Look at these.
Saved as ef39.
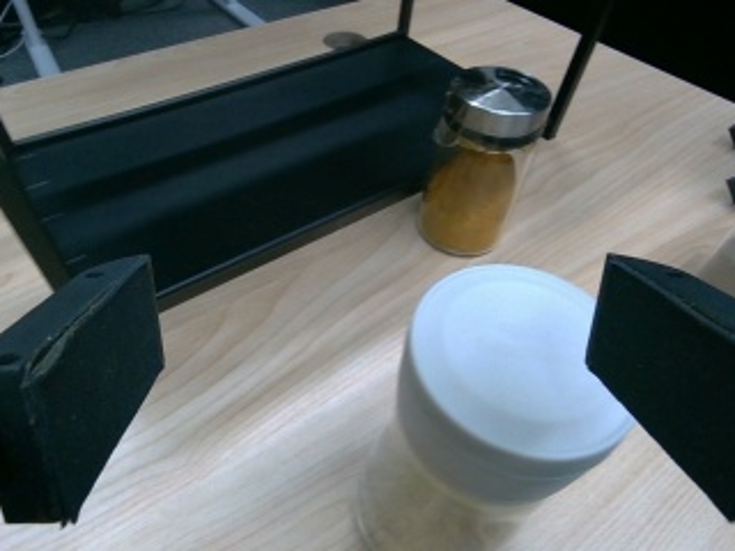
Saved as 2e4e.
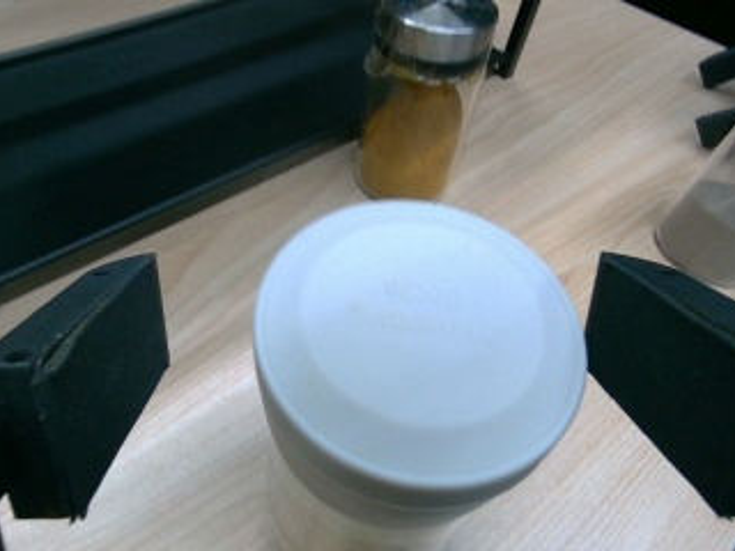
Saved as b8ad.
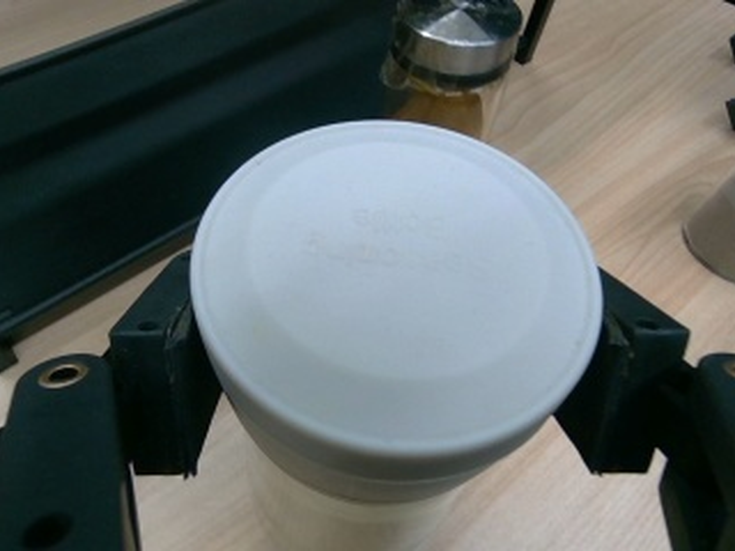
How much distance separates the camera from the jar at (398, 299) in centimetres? 7.5 cm
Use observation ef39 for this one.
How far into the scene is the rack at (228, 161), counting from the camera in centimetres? 36.1 cm
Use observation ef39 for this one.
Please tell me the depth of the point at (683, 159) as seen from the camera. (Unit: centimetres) 42.6 cm
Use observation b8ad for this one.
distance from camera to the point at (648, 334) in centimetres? 7.8 cm
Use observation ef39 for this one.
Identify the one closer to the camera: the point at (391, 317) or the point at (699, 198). The point at (391, 317)
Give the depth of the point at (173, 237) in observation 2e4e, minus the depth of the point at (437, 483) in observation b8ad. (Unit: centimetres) 17.4 cm
